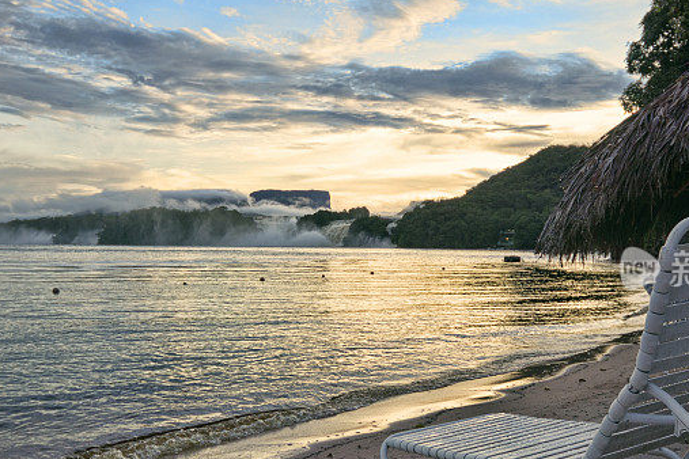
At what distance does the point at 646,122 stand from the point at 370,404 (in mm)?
4522

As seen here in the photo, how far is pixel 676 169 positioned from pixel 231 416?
545 cm

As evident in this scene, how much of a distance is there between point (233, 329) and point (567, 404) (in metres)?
11.2

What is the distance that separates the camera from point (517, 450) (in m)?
2.80

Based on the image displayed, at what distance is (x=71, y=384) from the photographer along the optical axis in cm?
1001

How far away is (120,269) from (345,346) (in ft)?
161

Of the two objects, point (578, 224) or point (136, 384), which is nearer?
point (578, 224)

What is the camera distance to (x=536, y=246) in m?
7.51

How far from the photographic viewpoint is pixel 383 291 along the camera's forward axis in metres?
32.6

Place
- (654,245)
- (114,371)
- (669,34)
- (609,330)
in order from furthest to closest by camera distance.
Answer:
1. (669,34)
2. (609,330)
3. (114,371)
4. (654,245)

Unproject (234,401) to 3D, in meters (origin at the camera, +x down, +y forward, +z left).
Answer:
(2.23, 8.61, 1.42)

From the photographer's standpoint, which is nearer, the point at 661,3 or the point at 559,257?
the point at 559,257

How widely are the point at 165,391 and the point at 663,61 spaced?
19939 mm

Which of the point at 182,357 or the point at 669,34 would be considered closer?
the point at 182,357

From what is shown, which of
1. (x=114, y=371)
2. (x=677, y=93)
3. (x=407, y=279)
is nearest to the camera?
(x=677, y=93)

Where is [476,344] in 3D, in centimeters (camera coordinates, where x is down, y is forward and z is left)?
(236, 1344, -271)

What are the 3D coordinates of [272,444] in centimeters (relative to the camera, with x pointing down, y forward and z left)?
(211, 644, 70)

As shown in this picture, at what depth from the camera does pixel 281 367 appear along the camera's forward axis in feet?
36.6

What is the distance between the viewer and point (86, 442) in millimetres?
6866

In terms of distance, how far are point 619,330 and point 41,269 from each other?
5138 cm

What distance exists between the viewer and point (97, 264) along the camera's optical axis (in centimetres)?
7080

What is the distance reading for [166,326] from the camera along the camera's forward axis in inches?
711

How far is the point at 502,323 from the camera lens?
56.4 feet
